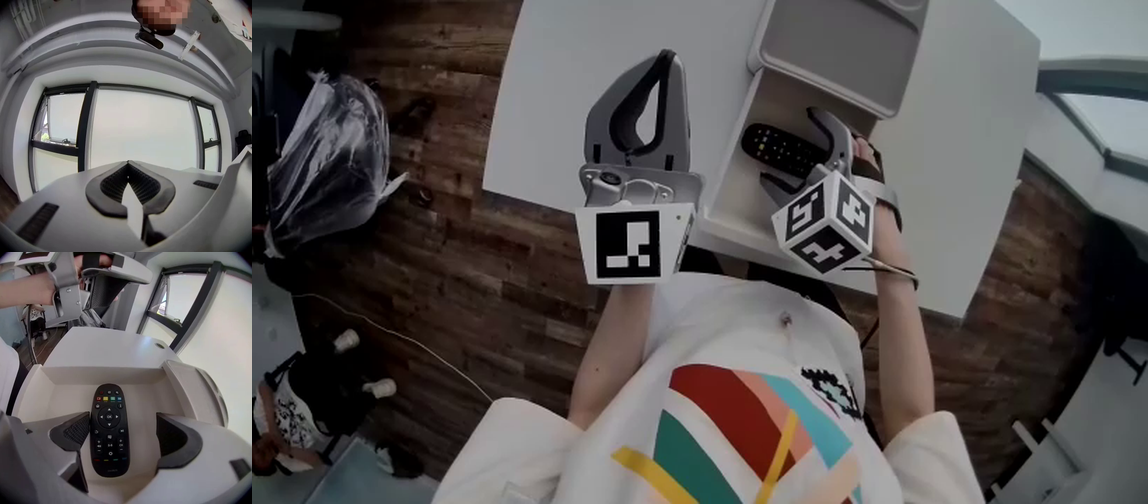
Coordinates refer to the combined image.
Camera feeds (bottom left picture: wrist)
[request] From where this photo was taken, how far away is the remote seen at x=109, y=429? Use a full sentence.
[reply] Along the camera's viewing axis, the remote seen at x=109, y=429 is 94 mm out.
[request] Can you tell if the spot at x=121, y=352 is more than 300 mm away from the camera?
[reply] no
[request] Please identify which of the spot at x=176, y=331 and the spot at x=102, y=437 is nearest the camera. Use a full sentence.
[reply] In the depth comparison of the spot at x=176, y=331 and the spot at x=102, y=437, the closer one is the spot at x=102, y=437.
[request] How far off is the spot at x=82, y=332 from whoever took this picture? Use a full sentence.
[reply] The spot at x=82, y=332 appears at a camera distance of 276 mm.
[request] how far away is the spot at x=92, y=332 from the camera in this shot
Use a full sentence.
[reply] Along the camera's viewing axis, the spot at x=92, y=332 is 296 mm out.
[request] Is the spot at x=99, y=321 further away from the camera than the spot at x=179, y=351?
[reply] yes
